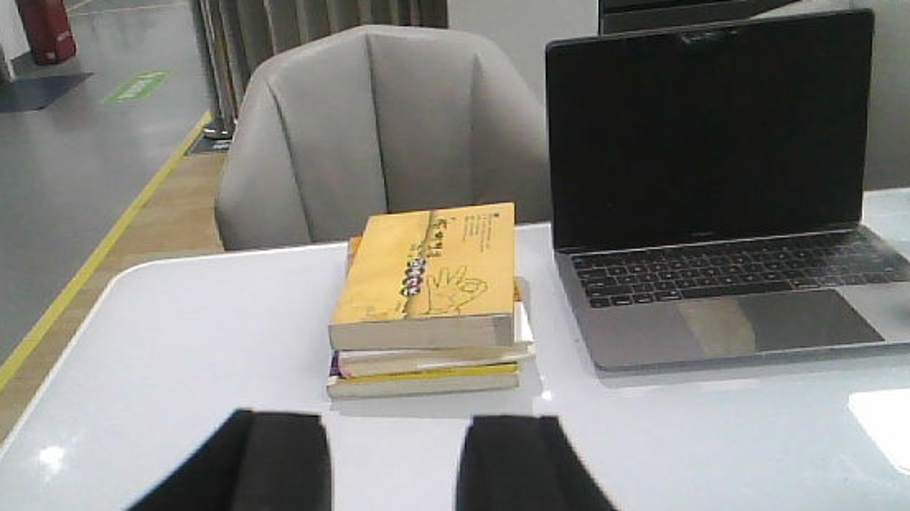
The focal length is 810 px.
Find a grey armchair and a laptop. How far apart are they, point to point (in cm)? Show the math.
Grey armchair: pixel (370, 121), depth ~ 115.4 cm
Laptop: pixel (708, 145), depth ~ 78.2 cm
Offset across the image ~ 35.1 cm
Depth offset = 115.4 - 78.2 = 37.2 cm
Straight-line distance = sqrt(offset across the image**2 + depth offset**2) = sqrt(35.1**2 + 37.2**2) = 51.1 cm
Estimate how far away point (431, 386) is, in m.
0.642
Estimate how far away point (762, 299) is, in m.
0.699
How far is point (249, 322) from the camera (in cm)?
77.8
